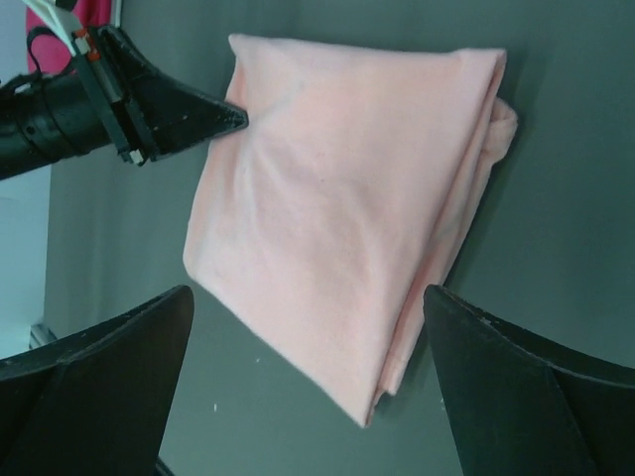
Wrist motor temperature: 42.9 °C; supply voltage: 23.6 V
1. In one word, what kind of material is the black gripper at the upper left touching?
Fabric
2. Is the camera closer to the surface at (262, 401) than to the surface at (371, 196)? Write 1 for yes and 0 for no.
0
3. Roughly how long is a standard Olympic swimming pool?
50 metres
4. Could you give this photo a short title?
Robot gripper at a folded pink cloth
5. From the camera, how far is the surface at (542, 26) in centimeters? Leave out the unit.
20.0
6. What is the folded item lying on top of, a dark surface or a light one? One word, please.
Dark
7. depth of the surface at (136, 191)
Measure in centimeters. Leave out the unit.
48.7
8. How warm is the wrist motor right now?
42.9 °C
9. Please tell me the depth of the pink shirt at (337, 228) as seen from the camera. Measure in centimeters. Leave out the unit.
25.6
